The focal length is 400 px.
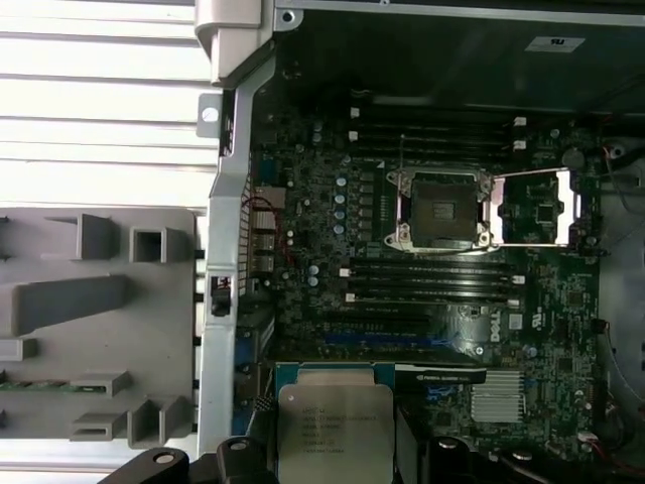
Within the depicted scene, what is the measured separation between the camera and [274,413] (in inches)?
5.46

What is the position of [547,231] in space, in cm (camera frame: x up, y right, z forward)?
(1.4, 20.0, 35.3)

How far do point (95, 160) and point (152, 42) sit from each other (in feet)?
0.404

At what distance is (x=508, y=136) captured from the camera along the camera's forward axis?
34.5 centimetres

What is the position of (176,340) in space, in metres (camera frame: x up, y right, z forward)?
(-0.084, -0.132, 0.359)

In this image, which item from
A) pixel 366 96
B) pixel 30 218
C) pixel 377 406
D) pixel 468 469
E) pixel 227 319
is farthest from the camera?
pixel 30 218

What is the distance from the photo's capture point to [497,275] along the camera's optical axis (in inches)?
13.67

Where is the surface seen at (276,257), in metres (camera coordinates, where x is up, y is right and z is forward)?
(-0.009, -0.040, 0.343)

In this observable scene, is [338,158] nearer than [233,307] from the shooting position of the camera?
No

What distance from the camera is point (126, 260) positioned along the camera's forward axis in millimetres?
360

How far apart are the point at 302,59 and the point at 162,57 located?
17.6 cm

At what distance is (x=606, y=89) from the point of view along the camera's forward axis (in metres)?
0.302

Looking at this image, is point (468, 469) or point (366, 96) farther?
point (366, 96)

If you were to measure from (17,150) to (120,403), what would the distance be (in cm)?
25.3

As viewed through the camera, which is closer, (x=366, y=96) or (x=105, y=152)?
(x=366, y=96)

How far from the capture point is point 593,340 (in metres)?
0.351

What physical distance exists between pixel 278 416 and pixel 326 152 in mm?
254

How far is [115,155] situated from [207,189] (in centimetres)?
9.2

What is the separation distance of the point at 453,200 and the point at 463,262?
0.055 meters

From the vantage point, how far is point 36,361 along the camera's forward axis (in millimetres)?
356

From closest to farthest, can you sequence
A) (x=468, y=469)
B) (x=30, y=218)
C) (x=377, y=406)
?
(x=468, y=469), (x=377, y=406), (x=30, y=218)

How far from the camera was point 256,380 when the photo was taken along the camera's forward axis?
0.778 ft

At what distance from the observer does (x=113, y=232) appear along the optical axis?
361mm
